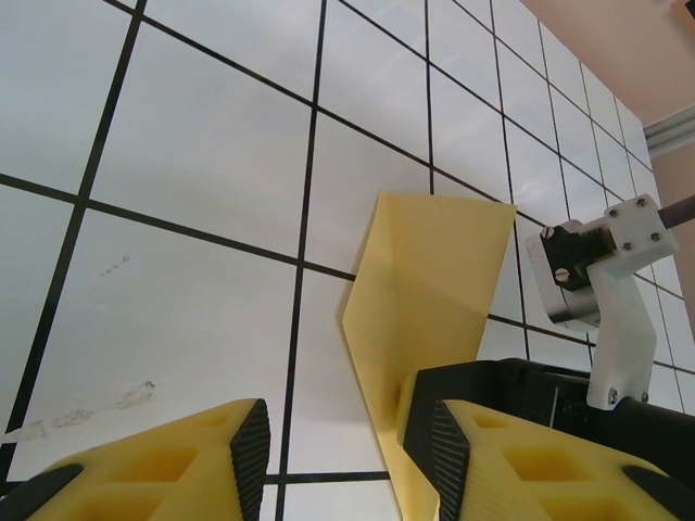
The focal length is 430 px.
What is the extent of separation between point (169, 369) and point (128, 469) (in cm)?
11.0

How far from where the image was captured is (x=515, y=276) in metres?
0.34

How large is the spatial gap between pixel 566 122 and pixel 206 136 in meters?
0.44

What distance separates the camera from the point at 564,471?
0.221 ft

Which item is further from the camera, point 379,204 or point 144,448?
point 379,204

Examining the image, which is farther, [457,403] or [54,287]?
[54,287]

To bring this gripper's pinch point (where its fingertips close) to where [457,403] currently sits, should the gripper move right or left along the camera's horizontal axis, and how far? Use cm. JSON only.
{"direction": "right", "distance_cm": 2.1}

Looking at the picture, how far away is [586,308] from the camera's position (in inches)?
6.69

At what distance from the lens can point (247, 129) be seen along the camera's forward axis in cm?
22.2

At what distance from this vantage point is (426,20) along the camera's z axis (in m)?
0.36

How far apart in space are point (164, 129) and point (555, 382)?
7.45 inches

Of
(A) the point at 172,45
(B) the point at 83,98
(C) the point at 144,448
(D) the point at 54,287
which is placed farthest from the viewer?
(A) the point at 172,45

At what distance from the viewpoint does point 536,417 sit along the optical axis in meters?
0.14

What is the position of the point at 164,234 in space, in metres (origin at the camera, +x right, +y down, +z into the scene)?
(-0.077, -0.012, 0.182)

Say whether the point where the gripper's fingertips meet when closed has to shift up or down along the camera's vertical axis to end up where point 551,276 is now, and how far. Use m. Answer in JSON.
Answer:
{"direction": "up", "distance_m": 0.029}

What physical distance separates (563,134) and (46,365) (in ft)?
1.67

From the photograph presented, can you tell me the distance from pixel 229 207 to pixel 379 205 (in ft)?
0.32

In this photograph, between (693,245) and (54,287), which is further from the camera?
(693,245)

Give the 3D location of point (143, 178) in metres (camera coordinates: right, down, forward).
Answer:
(-0.087, -0.036, 0.183)

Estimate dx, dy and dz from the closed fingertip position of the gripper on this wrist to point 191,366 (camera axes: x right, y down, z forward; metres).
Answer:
(-0.064, 0.008, 0.081)

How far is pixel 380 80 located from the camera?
300 mm

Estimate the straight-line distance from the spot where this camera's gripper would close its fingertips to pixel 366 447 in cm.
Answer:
13.4

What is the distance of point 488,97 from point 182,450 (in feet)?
1.31

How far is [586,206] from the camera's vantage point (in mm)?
462

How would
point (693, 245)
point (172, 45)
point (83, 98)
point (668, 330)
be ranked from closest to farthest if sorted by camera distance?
1. point (83, 98)
2. point (172, 45)
3. point (668, 330)
4. point (693, 245)

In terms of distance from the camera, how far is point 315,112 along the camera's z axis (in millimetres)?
255

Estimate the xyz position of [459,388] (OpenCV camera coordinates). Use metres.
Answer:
(0.048, 0.052, 0.179)
